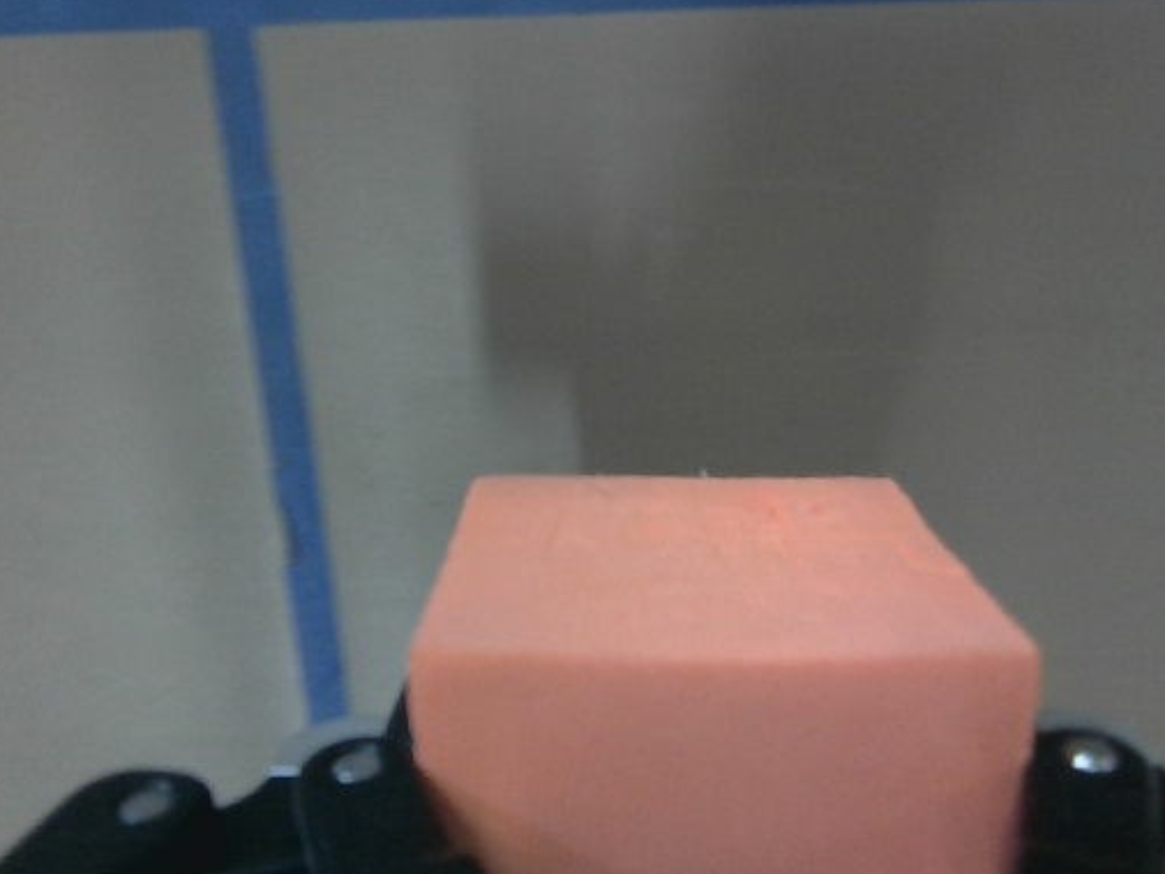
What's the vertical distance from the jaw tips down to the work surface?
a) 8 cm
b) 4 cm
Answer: a
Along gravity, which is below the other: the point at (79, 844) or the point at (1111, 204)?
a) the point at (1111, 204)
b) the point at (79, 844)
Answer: a
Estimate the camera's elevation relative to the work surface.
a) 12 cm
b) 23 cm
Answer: b
